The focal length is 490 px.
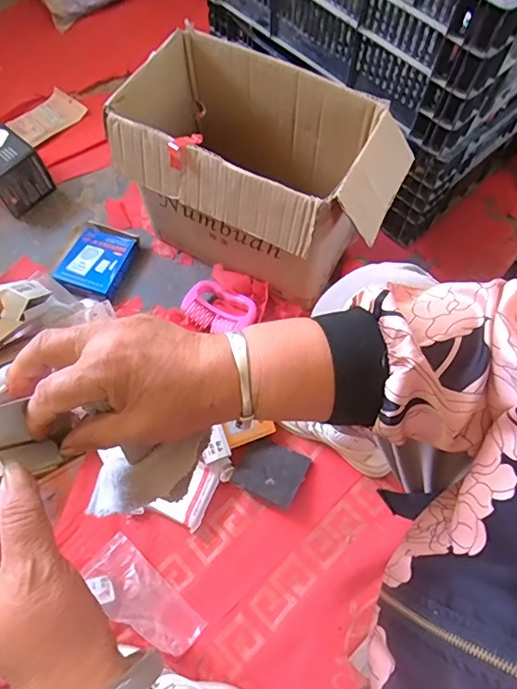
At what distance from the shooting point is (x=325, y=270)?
87.2cm

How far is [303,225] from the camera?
2.203 feet

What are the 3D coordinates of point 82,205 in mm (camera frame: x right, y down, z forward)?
(-378, -298, 1048)

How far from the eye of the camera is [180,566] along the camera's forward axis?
740mm

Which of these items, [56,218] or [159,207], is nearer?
[159,207]

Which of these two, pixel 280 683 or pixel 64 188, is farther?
pixel 64 188

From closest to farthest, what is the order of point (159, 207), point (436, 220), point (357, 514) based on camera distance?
point (357, 514) → point (159, 207) → point (436, 220)

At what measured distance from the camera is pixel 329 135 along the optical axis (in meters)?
0.809

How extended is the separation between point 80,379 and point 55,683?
14.5cm

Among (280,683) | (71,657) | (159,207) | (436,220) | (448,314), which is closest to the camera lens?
(71,657)

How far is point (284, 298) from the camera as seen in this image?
91.5cm

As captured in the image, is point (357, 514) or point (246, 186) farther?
point (357, 514)

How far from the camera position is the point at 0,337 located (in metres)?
0.746

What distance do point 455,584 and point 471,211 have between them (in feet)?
3.139

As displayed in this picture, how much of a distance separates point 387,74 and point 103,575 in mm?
881

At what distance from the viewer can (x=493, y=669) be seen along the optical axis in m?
0.222

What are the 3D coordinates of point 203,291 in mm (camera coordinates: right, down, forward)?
(-104, -100, 922)

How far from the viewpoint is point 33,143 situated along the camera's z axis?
1124 mm

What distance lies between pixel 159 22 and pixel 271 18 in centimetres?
63.4

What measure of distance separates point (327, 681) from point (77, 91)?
1356mm

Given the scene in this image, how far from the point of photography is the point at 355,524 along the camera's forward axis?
771mm

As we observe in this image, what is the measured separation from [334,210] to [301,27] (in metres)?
0.409

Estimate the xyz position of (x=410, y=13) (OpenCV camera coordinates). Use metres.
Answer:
(0.210, -0.457, 0.674)
